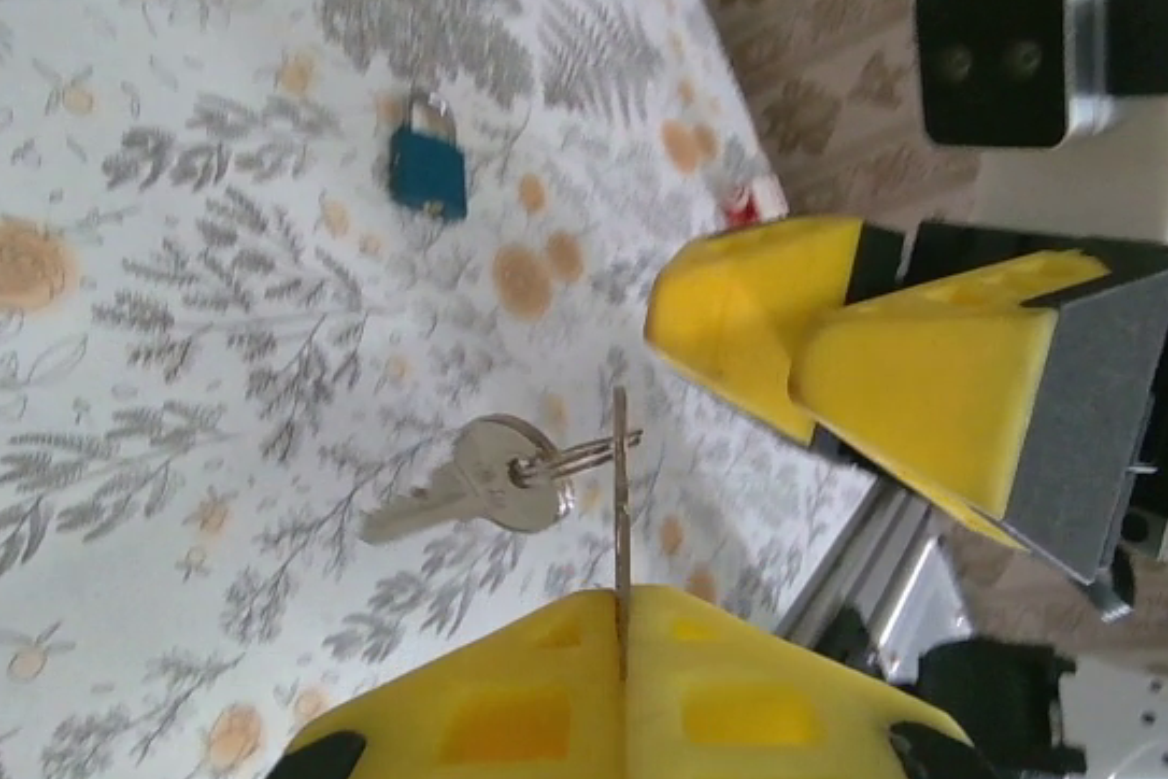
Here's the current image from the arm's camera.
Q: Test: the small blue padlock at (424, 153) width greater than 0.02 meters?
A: yes
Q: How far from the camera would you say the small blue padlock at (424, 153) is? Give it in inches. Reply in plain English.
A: In camera coordinates, the small blue padlock at (424, 153) has a depth of 15.1 inches.
